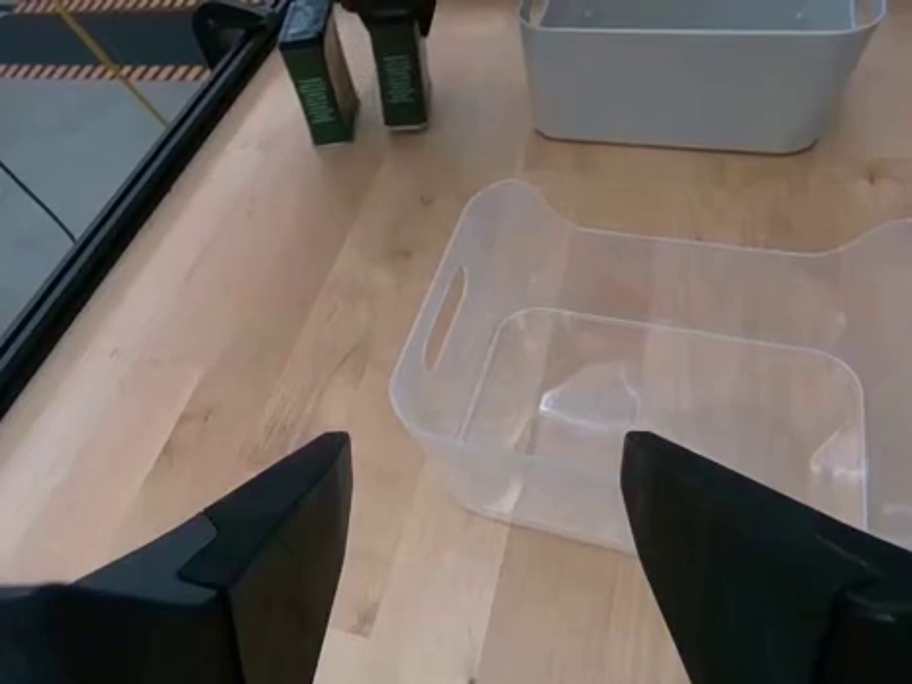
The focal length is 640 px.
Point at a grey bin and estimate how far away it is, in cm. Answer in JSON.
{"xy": [705, 75], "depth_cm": 35.8}
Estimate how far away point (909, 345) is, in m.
0.289
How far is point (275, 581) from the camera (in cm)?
7.1
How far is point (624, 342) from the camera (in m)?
0.329
